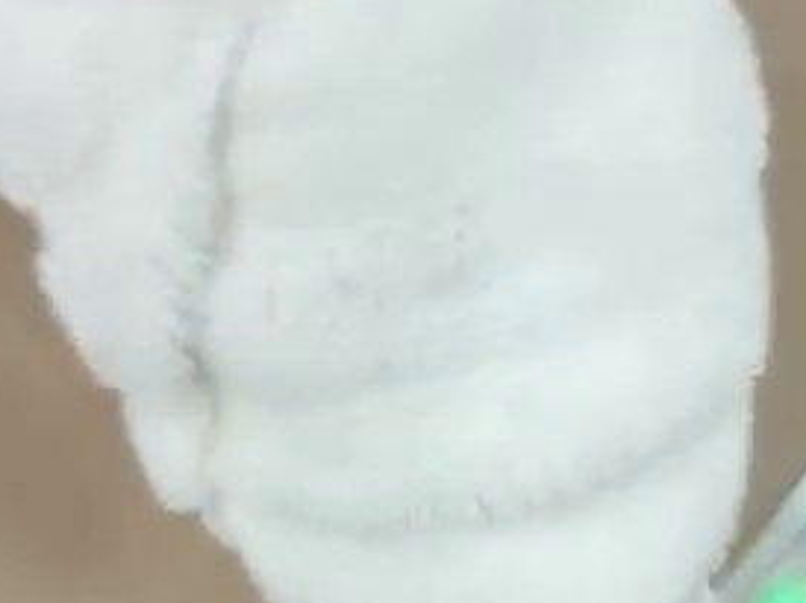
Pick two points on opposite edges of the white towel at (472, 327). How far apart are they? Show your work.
True span ≈ 5.7 cm
Edges: (122, 406), (768, 261)
Span in pixels = √((768 − 122)² + (406 − 261)²) = 662 px
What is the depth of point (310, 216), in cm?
7.5
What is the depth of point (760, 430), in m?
0.405
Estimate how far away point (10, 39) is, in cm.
7.6
